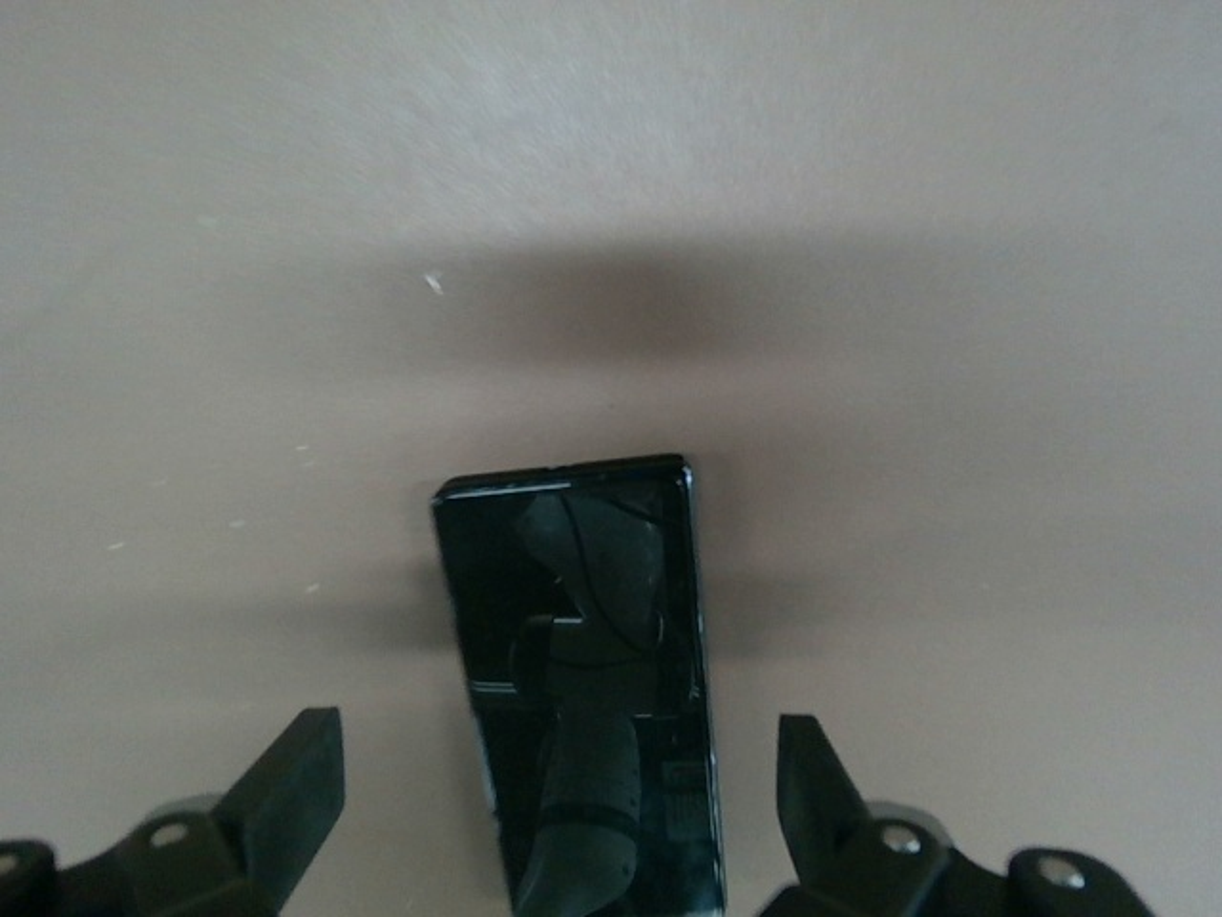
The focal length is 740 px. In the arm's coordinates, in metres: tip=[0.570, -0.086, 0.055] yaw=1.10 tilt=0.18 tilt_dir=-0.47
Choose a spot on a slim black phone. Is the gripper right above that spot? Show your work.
Slim black phone: pixel (569, 562)
Where the gripper would land: (575, 622)
Offset right in the picture: about -0.001 m
Offset up in the picture: about 0.018 m
Picture right, in the arm's axes = (cos(yaw), sin(yaw)) = (cos(1.10), sin(1.10)) = (0.454, 0.891)
Picture up, in the arm's axes = (-sin(yaw), cos(yaw)) = (-0.891, 0.454)
Move = offset right * picture right + offset up * picture up = -0.001 * (0.454, 0.891) + 0.018 * (-0.891, 0.454) = (-0.016, 0.007) m
Goal = tip + move = (0.570, -0.086) + (-0.016, 0.007) = (0.554, -0.079) m
Length of the move = sqrt((-0.016)^2 + 0.007^2) = 0.017 m
Lined up (within 0.02 m)? 0.017 < 0.02, so yes
